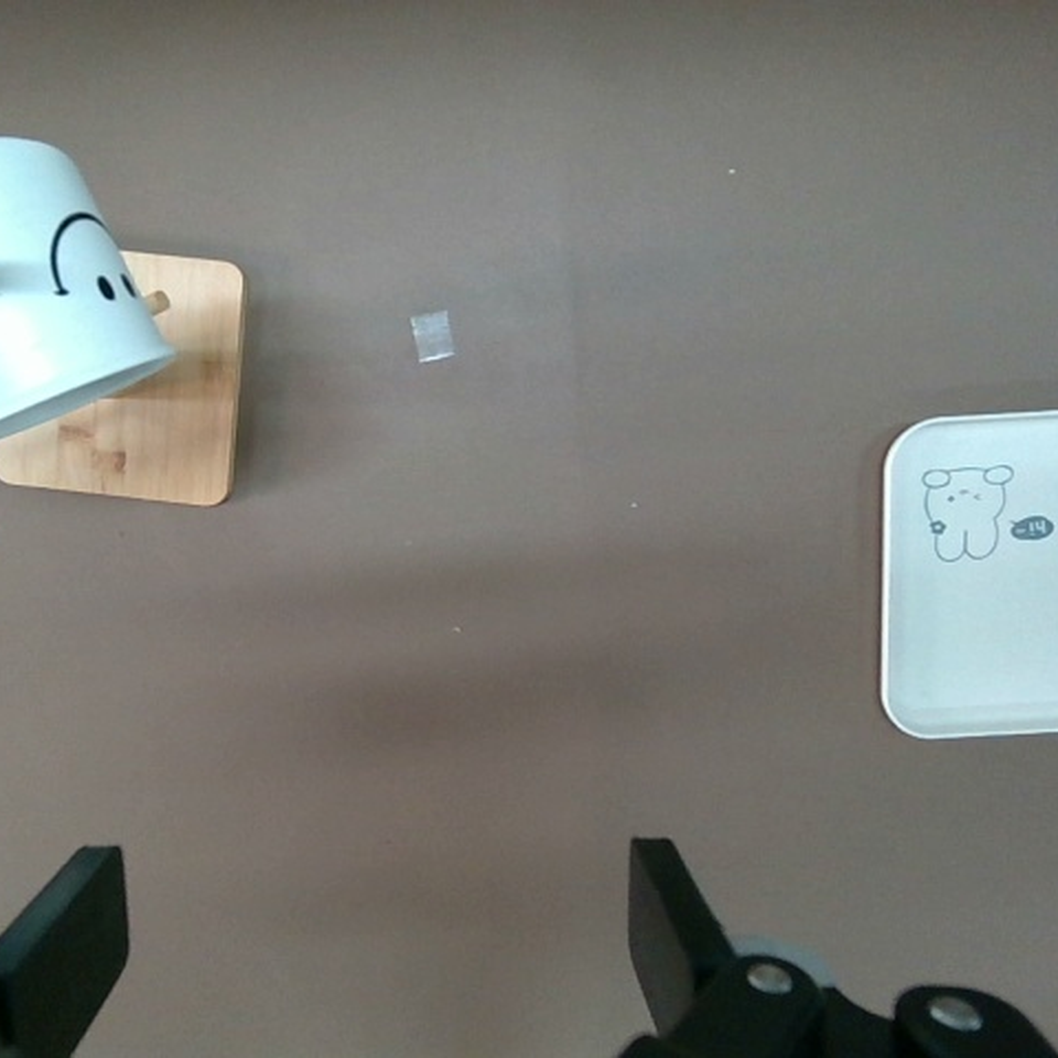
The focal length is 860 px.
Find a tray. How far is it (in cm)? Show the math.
Location: (1010, 508)
Edge pixels: (1008, 415), (1008, 732)
Size in the image = 732 - 415 = 317 px
True size ≈ 21.7 cm
Depth = focal length × true size / size in the image = 860 × 21.7 / 317 = 58.9 cm
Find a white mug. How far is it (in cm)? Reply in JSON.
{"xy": [16, 325], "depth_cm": 28.8}
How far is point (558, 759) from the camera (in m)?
0.602
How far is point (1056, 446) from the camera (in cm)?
55.7
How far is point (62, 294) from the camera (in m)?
0.295
